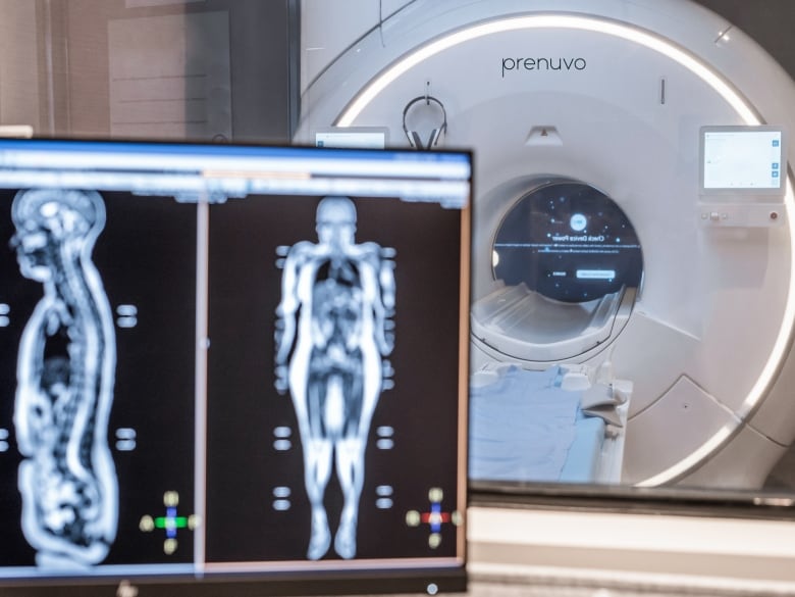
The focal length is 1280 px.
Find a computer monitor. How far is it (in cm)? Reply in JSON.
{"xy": [742, 160], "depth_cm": 470.5}
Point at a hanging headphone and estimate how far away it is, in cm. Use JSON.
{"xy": [434, 133], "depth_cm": 473.1}
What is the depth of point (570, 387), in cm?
465.4
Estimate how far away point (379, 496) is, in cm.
271.0
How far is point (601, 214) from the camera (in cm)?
504.2
